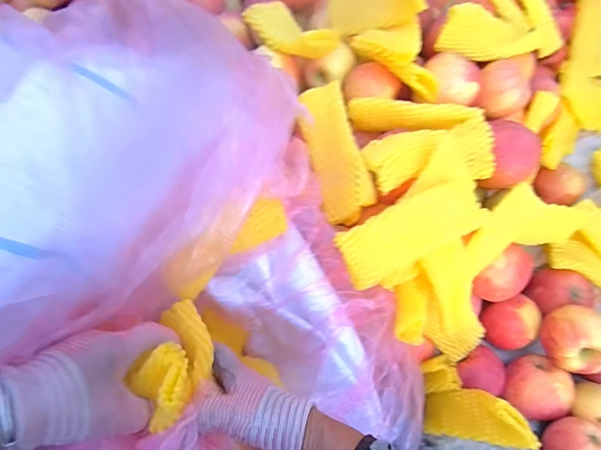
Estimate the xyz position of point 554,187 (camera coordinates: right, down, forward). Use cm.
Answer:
(38.8, -5.6, 62.1)

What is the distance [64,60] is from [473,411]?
0.54 m

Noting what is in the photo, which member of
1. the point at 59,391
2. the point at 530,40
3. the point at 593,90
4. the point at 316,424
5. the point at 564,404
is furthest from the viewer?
the point at 593,90

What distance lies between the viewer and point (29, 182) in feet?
0.90

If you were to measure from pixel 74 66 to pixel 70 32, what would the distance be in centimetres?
3.2

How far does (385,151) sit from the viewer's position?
17.24 inches

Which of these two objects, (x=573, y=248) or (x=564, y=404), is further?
(x=573, y=248)

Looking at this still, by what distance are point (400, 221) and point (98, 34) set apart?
1.017 feet

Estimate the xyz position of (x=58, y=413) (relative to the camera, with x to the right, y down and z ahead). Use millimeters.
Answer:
(-164, 128, 269)

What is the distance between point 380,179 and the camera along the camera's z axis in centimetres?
42.4

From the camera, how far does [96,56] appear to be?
0.31 metres

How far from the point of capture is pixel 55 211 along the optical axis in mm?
280

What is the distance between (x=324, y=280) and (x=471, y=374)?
0.822 feet

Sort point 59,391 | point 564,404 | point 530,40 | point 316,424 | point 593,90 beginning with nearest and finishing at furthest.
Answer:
1. point 59,391
2. point 316,424
3. point 564,404
4. point 530,40
5. point 593,90

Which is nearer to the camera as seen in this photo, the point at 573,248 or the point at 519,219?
the point at 519,219

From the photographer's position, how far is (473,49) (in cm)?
53.6

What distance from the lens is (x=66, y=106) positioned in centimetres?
29.0

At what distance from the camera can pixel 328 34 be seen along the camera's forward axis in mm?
505

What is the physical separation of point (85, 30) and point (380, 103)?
1.024 feet

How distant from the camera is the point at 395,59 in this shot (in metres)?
0.47

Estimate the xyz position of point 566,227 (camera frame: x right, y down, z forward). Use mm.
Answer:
(362, 3, 550)

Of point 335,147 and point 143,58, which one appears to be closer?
point 143,58

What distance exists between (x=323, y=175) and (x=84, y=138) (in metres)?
0.25
